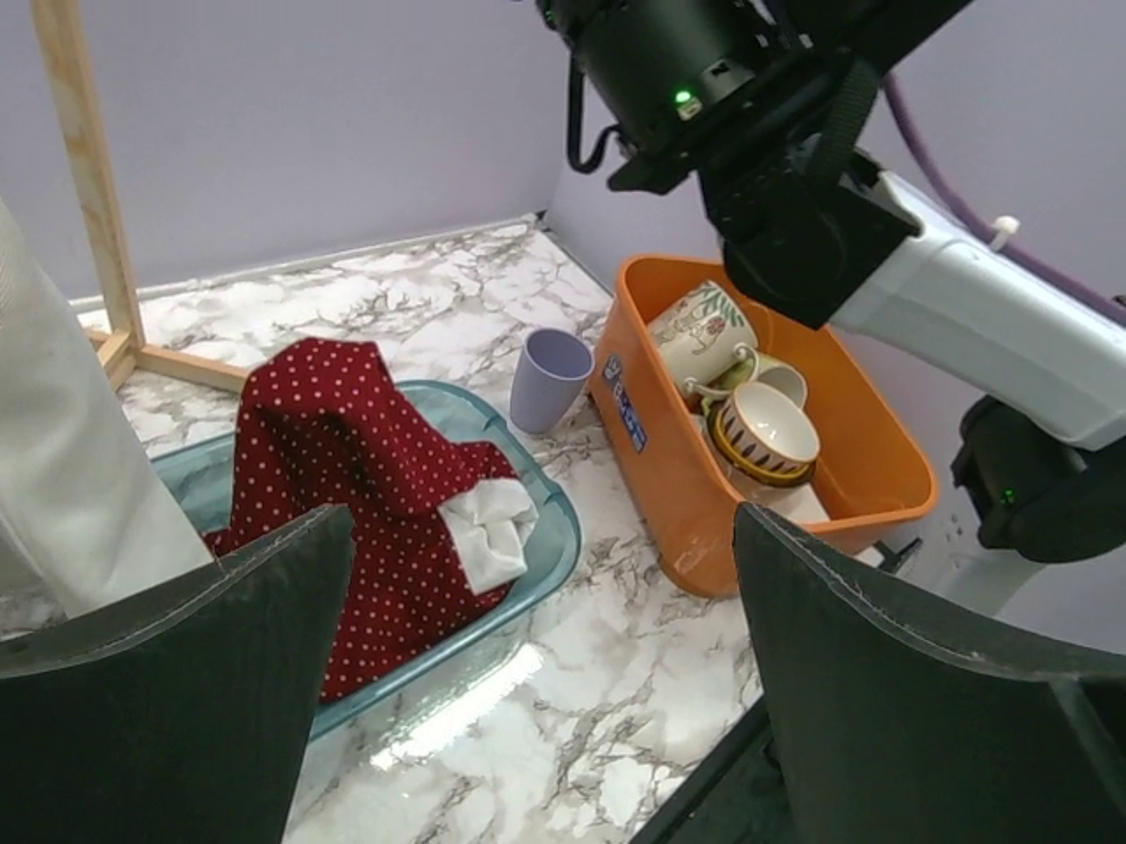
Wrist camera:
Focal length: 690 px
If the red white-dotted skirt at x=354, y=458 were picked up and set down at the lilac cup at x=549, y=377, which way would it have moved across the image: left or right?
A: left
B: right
B
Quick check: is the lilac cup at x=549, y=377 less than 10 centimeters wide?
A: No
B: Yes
B
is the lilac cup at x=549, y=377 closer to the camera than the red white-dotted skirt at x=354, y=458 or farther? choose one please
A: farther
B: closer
A
